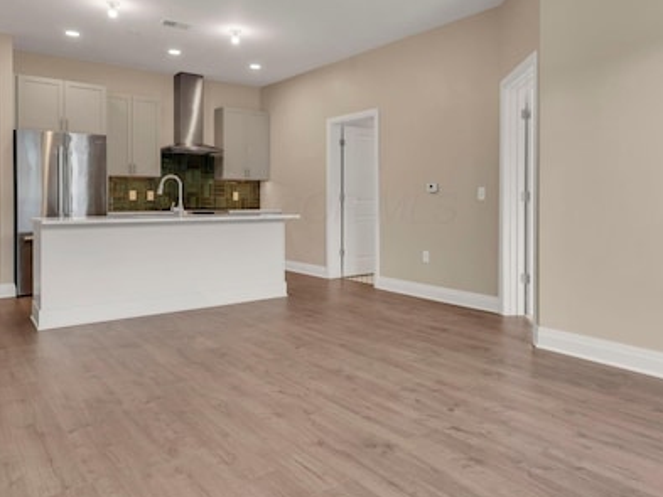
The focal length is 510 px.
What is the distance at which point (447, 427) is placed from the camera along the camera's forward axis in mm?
2389

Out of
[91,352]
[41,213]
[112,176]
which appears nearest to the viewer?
[91,352]

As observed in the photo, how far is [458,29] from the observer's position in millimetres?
4715

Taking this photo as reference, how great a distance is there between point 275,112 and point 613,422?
240 inches

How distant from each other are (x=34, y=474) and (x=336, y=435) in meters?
1.18

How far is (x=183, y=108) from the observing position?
22.1 ft

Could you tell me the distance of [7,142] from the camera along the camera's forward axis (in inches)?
210

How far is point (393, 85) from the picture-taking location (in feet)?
17.9

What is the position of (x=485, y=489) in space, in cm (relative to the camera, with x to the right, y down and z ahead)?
(56, 86, 189)

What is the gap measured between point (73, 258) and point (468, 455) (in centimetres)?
346

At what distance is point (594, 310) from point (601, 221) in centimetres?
57

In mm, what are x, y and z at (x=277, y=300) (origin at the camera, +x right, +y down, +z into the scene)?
(-537, 509, 5199)

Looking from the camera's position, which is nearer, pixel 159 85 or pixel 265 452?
pixel 265 452

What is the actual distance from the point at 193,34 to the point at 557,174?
3822 mm

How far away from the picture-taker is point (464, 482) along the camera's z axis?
6.36 feet

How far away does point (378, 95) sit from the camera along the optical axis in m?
5.67

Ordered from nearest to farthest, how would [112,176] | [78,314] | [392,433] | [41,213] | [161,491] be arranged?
[161,491] → [392,433] → [78,314] → [41,213] → [112,176]

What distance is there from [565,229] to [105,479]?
114 inches

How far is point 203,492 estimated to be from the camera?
6.27ft

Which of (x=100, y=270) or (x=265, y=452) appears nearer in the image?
(x=265, y=452)

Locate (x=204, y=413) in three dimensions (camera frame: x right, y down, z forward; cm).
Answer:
(-61, 79, 257)

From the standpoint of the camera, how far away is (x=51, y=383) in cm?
298

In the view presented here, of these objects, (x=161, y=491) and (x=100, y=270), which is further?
(x=100, y=270)
